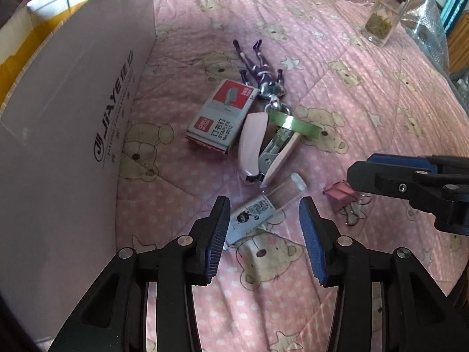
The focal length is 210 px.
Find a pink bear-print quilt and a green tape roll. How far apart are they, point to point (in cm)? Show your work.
Pink bear-print quilt: pixel (384, 100), depth ≈ 26.0 cm
Green tape roll: pixel (284, 121), depth ≈ 15.6 cm
Difference in the image plane ≈ 17.1 cm
Depth difference = 26.0 - 15.6 = 10.4 cm
Total distance = sqrt(difference in the image plane^2 + depth difference^2) = sqrt(17.1^2 + 10.4^2) = 20.0 cm
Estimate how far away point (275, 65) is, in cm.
23.7
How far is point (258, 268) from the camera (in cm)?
12.7
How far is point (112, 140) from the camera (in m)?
0.120
